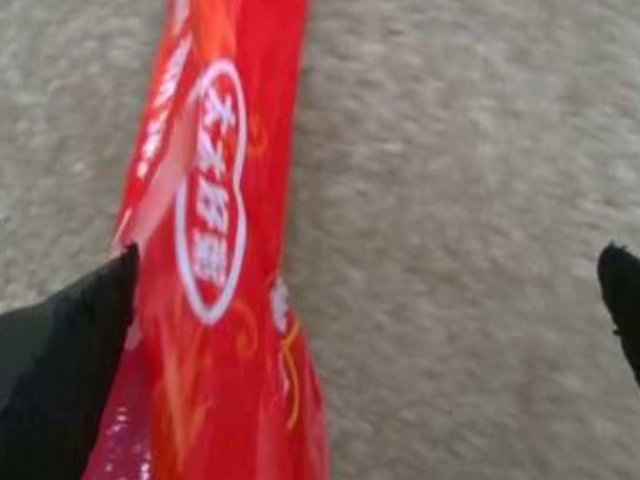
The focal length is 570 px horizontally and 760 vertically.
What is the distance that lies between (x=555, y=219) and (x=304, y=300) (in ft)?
0.257

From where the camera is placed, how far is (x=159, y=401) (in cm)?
11.4

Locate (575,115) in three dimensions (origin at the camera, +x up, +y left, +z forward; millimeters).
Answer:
(30, -82, 180)

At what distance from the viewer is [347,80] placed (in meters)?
0.184

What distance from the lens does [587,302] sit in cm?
16.0

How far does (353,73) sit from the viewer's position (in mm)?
185

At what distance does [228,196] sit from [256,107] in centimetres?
2.4

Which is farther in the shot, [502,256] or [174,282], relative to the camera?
[502,256]

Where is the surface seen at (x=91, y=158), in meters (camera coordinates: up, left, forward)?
(0.019, 0.070, 0.175)

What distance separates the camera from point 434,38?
19.0 cm

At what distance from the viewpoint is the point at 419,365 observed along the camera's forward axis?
0.154m

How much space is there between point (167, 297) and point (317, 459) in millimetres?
48

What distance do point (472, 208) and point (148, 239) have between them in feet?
0.313

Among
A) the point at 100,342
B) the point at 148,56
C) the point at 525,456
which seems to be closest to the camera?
the point at 100,342

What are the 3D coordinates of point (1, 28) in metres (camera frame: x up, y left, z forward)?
(0.053, 0.106, 0.191)

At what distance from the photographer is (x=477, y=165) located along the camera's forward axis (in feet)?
0.572

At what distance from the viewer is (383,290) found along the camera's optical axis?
0.529ft

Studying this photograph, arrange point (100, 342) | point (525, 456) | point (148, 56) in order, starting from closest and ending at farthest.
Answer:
point (100, 342)
point (525, 456)
point (148, 56)

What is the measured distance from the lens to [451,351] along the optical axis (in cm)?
15.5

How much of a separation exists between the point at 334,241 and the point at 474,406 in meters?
0.053

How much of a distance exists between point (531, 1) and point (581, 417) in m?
0.108

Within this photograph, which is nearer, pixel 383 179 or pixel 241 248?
pixel 241 248

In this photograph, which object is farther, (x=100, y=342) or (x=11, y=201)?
(x=11, y=201)
